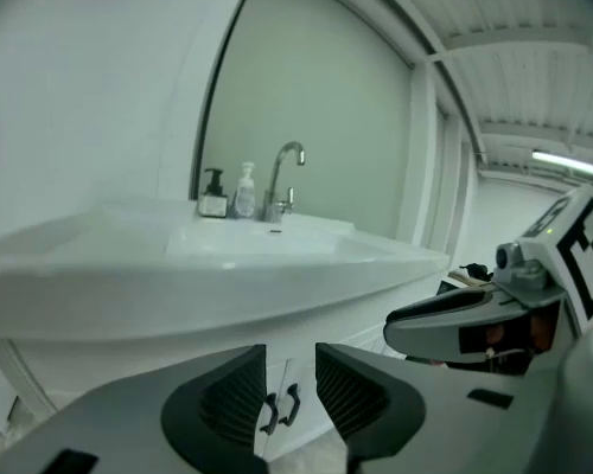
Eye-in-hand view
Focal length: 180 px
what is distance of the point at x=324, y=140 to the camera
Tell me briefly.
Answer: The point at x=324, y=140 sits about 36.0 inches away.
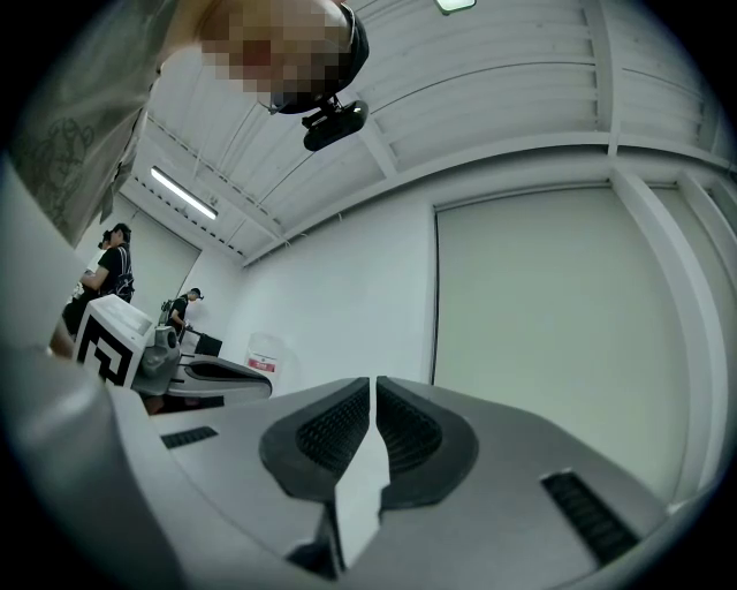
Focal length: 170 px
what is distance of the point at x=387, y=249 to the camera
Tell me briefly.
Answer: The point at x=387, y=249 sits about 47.0 inches away.
